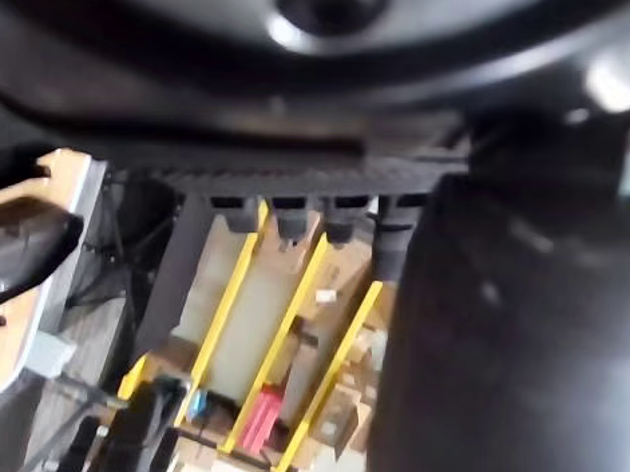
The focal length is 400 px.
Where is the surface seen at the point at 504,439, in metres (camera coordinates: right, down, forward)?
(0.024, 0.026, 0.049)

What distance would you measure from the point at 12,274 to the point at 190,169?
548mm

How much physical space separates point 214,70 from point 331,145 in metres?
0.019

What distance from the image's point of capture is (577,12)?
0.048 meters

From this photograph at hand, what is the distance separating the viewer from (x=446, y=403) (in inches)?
2.12

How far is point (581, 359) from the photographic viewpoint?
0.150 feet

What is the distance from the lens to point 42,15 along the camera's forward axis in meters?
0.051

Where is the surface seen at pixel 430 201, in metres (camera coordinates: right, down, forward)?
(0.017, -0.005, 0.061)

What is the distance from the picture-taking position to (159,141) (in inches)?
2.45

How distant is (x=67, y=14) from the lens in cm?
5.1

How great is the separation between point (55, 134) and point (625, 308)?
0.081m

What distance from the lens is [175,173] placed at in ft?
0.248

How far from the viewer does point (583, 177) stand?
0.050 m

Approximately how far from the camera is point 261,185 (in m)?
0.085

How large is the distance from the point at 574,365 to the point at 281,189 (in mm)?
60

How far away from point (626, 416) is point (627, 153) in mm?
32

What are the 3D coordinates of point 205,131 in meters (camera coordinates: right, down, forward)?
(-0.016, -0.015, 0.060)

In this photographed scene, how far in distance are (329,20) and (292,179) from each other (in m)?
0.032
